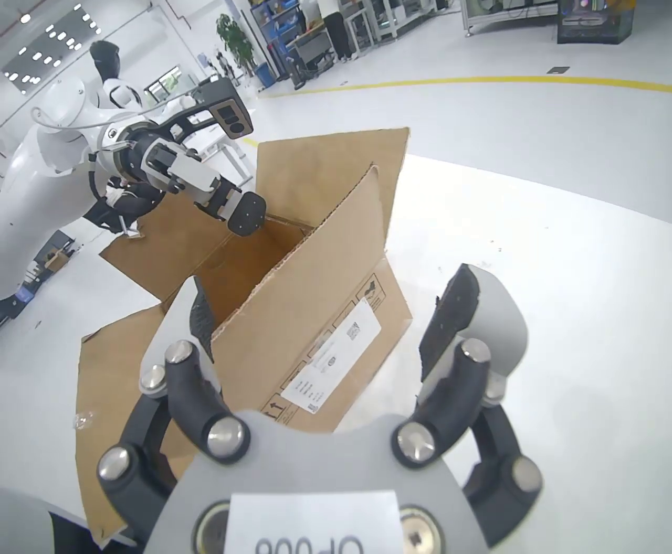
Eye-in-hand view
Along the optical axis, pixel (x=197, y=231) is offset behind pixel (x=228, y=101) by 114 mm.
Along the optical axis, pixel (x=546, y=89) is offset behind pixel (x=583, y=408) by 1253 mm.
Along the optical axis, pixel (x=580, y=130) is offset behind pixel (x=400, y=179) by 597 mm.
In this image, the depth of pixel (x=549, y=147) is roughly 1208 mm.
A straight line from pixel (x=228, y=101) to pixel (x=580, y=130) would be 1820 mm long.
